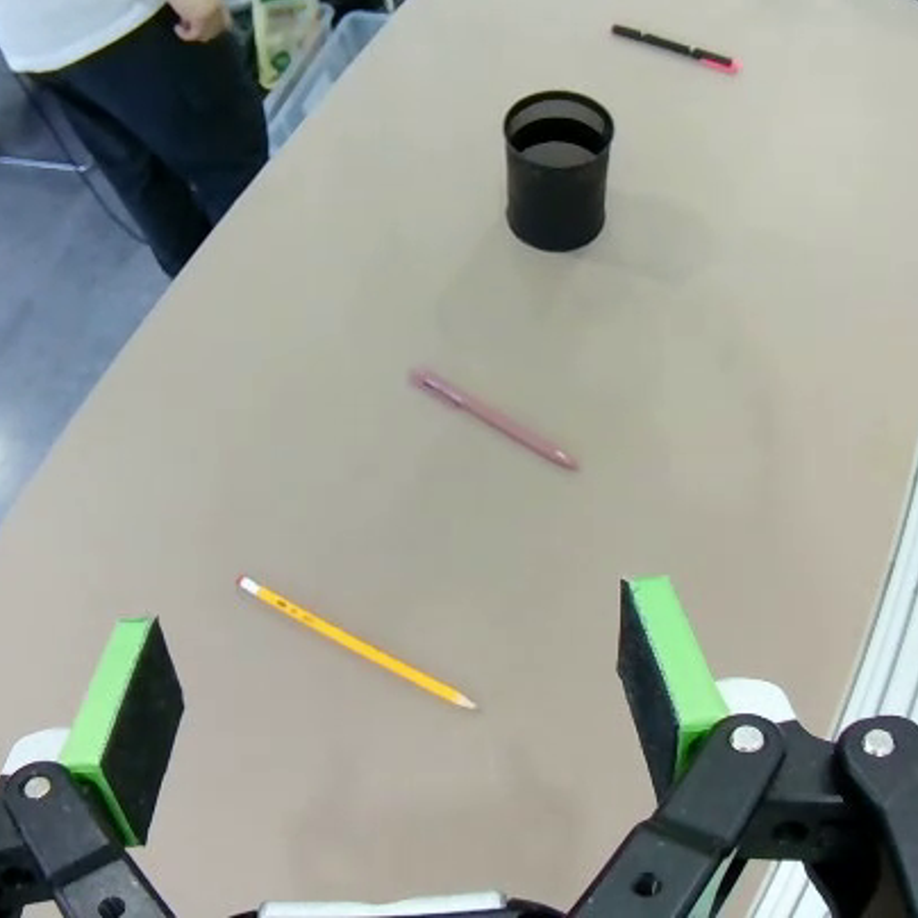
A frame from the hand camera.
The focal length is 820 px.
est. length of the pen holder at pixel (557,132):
5 inches
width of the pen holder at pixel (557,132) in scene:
3 inches
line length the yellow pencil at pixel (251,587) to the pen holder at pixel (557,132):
16 inches
